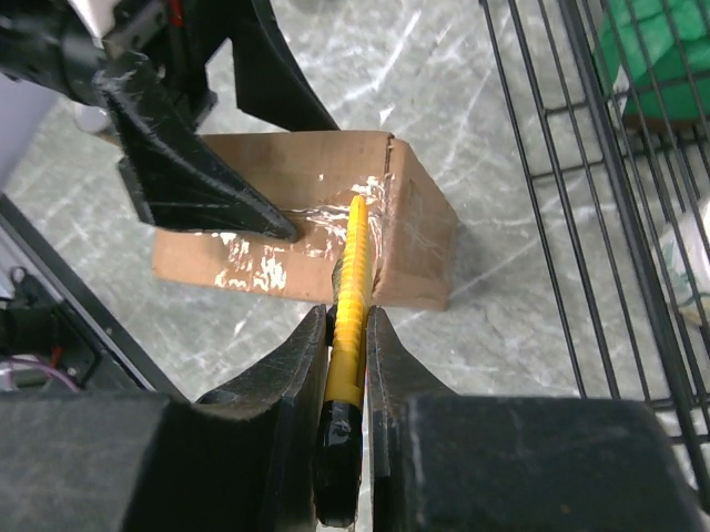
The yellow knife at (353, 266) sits 5.7 inches from the camera.
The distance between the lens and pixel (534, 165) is 17.0 inches.
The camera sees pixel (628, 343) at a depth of 15.2 inches.
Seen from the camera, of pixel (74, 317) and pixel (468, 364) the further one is pixel (74, 317).
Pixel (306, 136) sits 10.3 inches from the camera.
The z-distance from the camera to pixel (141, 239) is 23.2 inches.
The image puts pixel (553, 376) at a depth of 15.9 inches.
